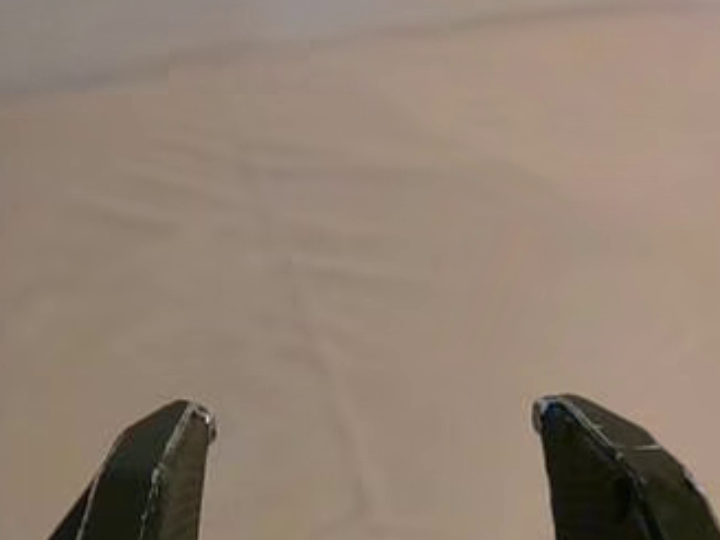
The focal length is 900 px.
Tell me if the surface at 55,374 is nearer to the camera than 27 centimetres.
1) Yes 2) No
2
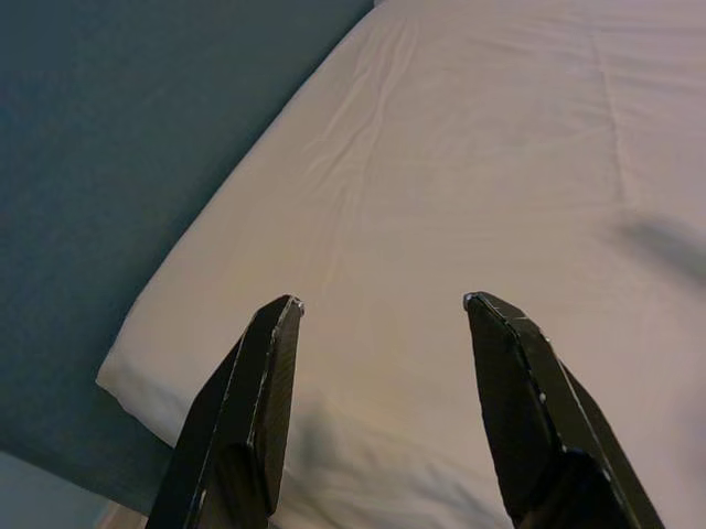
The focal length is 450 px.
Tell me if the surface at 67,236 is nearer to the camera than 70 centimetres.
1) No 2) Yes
2
